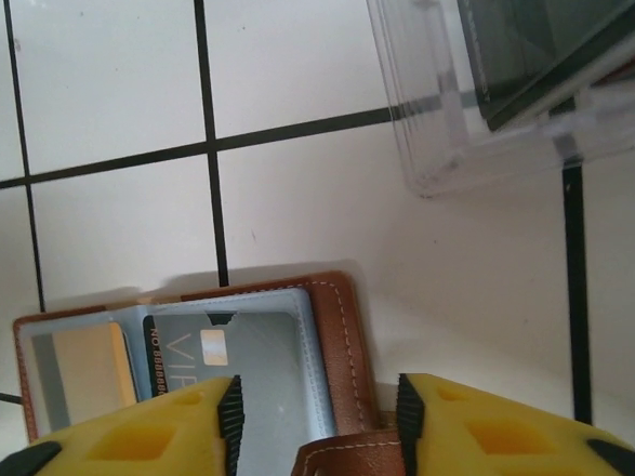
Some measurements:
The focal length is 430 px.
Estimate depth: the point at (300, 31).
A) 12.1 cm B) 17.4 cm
A) 12.1 cm
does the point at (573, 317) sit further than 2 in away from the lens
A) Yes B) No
A) Yes
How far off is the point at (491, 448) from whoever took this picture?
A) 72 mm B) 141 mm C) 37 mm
A) 72 mm
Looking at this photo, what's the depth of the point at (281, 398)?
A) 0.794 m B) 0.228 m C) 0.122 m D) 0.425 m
C) 0.122 m
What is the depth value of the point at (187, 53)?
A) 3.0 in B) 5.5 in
B) 5.5 in
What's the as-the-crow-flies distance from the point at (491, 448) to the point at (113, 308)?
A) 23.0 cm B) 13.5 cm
B) 13.5 cm
